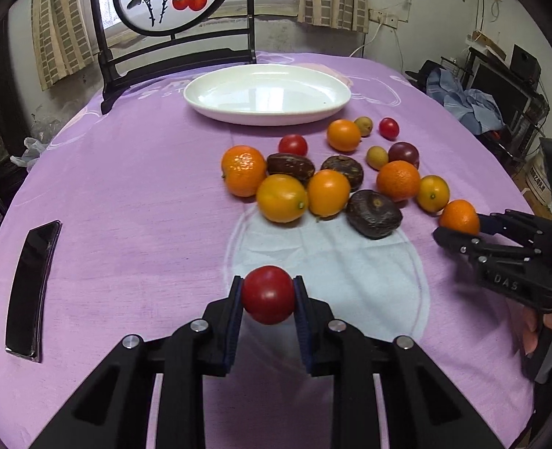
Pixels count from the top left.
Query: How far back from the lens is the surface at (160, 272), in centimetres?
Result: 15.0 cm
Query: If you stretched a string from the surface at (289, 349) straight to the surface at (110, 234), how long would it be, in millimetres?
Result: 179 mm
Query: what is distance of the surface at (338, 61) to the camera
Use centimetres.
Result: 48.0 cm
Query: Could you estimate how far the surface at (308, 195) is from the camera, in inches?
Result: 7.0 in
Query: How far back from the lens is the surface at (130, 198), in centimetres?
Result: 19.3 cm
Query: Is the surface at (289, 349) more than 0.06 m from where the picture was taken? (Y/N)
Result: Y
